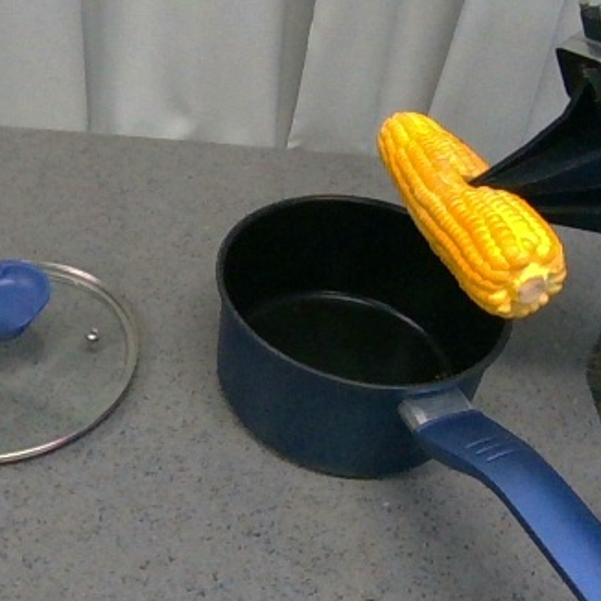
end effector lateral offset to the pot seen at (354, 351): Right 0.09 metres.
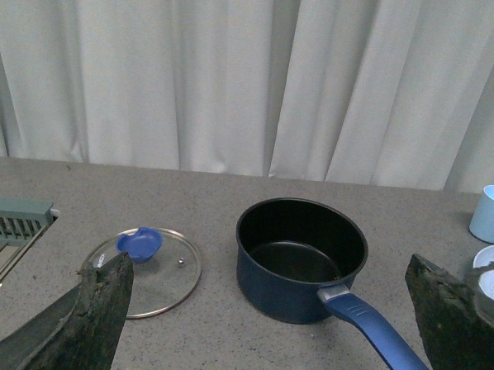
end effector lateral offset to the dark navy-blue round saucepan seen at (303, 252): Right 0.10 metres.
